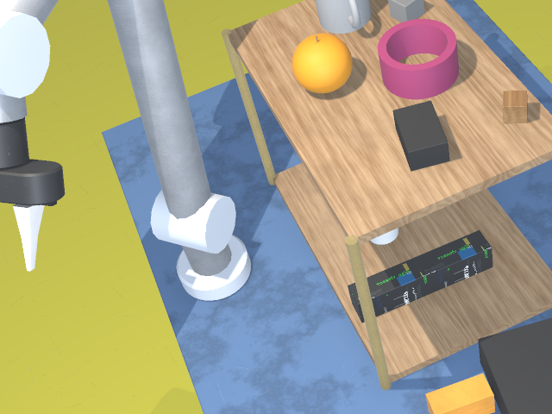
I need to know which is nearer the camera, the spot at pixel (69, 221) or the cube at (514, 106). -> The cube at (514, 106) sits closer.
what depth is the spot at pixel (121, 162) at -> Approximately 1.70 metres.
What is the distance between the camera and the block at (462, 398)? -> The camera is 1.21 metres from the block at (462, 398).
